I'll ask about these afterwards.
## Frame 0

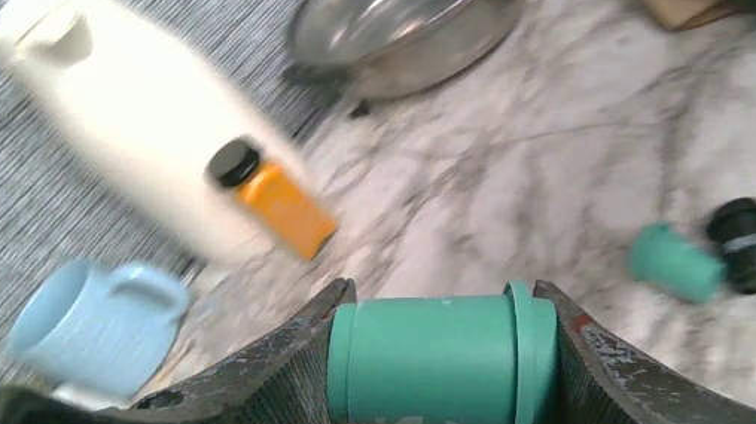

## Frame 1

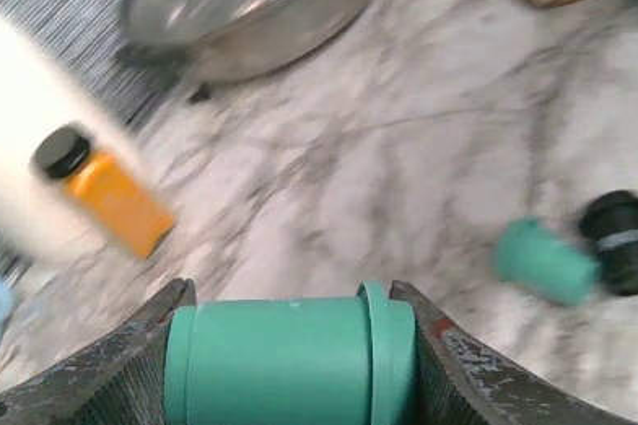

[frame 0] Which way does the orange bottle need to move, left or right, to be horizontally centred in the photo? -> right
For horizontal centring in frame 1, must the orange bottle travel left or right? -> right
